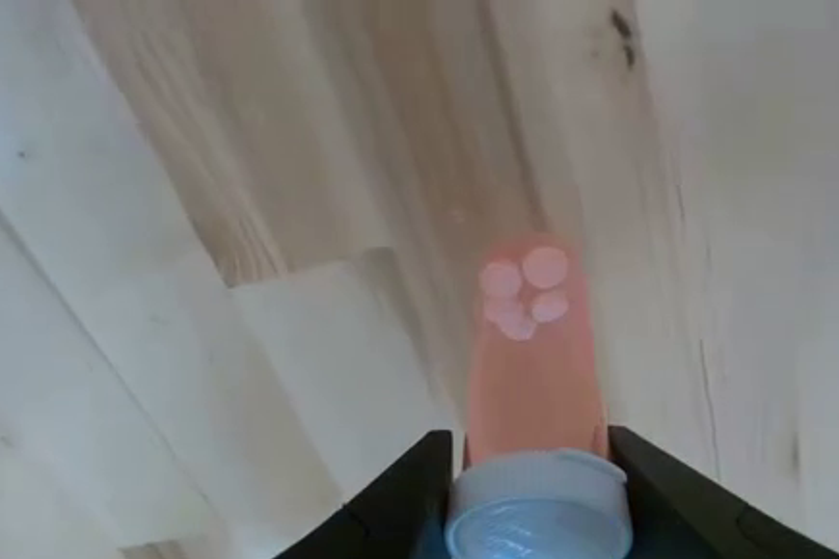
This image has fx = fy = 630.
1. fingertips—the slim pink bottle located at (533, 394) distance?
about 1.9 centimeters
